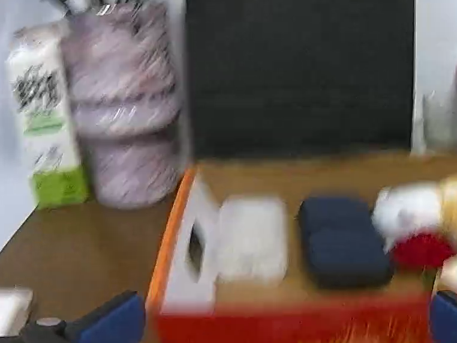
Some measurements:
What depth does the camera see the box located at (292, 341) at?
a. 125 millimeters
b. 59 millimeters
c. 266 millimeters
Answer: c
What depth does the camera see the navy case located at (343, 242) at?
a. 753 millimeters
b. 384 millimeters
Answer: b
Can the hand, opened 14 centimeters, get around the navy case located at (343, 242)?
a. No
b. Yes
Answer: b
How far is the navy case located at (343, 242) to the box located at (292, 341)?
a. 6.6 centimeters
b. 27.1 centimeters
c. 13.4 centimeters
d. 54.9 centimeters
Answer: c
